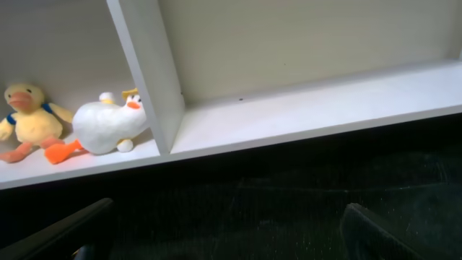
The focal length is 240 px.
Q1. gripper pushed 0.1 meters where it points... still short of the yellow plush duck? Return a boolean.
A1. true

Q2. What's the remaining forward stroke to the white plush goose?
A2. 0.209 meters

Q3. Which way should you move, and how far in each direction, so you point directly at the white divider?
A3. left 0.105 meters, up 0.000 meters

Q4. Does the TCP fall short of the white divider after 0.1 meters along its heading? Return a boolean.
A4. true

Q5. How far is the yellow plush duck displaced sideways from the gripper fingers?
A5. left 0.335 meters

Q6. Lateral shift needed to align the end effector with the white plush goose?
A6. left 0.169 meters

